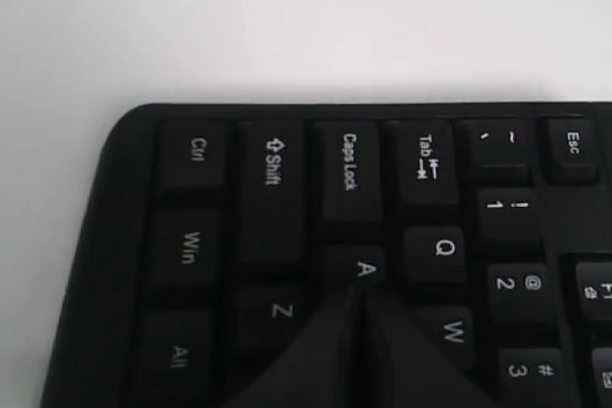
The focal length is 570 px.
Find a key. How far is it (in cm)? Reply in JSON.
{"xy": [534, 388], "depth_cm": 12.2}
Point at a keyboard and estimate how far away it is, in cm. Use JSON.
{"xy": [506, 217], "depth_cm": 13.7}
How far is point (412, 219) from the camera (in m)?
0.137
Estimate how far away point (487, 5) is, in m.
0.188
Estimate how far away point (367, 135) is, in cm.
14.4
